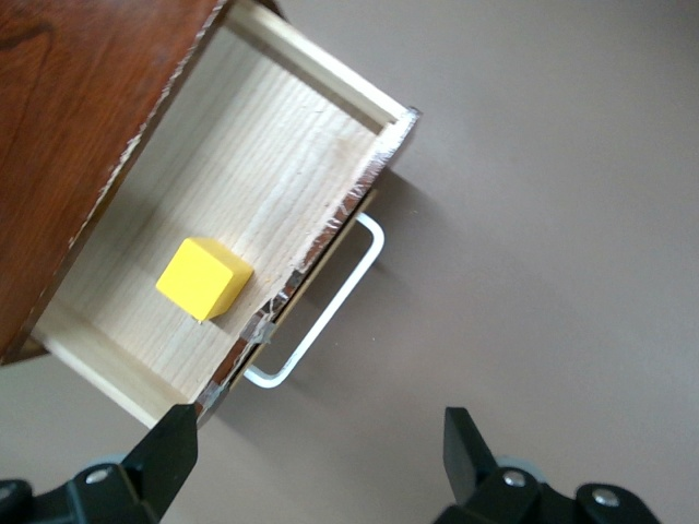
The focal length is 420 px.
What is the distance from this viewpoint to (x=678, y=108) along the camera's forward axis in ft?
1.417

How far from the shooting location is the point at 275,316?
325 millimetres

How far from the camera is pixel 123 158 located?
294mm

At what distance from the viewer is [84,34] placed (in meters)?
0.291

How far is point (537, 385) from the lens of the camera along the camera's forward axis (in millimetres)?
458

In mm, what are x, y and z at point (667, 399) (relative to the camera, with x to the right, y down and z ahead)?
(332, 142, 440)

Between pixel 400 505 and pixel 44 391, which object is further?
pixel 44 391

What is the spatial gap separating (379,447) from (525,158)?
36.2 centimetres

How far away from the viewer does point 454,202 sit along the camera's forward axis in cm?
46.7

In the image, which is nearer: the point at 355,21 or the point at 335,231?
the point at 335,231

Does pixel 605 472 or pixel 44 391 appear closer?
pixel 605 472

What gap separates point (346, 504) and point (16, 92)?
1.662 feet

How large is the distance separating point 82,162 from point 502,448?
48.3 centimetres

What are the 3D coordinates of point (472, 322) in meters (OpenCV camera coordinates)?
(0.133, 0.065, 0.467)

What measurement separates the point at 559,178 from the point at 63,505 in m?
0.480

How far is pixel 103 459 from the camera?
0.531 m

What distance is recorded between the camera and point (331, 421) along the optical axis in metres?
0.492

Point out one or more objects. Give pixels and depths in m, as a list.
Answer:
- open drawer (220, 218): 0.378 m
- handle (327, 316): 0.341 m
- block (203, 277): 0.331 m
